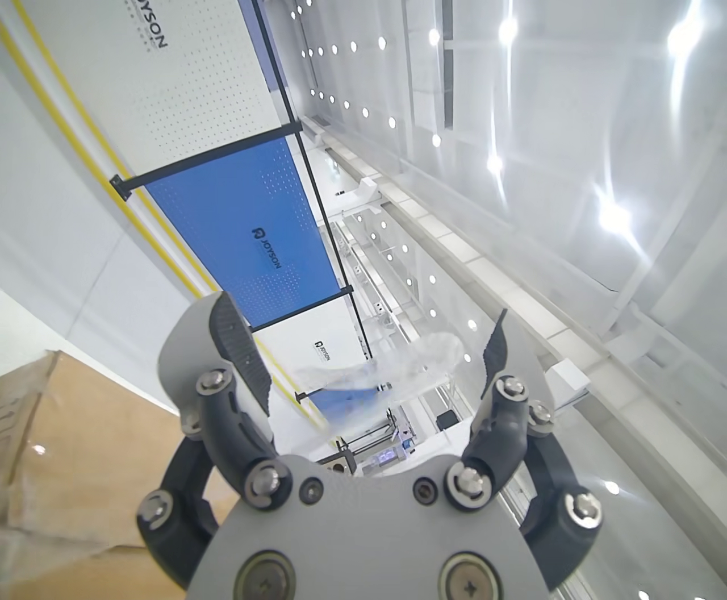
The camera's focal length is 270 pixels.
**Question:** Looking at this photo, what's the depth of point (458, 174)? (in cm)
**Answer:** Close to 885.5 cm.

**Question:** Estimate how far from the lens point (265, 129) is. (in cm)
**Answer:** 167.1 cm or so.

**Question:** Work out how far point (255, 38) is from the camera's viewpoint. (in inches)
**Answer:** Around 55.1 in.

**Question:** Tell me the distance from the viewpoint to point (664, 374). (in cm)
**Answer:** It's about 520.0 cm away.

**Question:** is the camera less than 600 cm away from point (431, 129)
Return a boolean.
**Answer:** false

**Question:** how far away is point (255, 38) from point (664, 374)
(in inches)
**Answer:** 328.2 in or so.

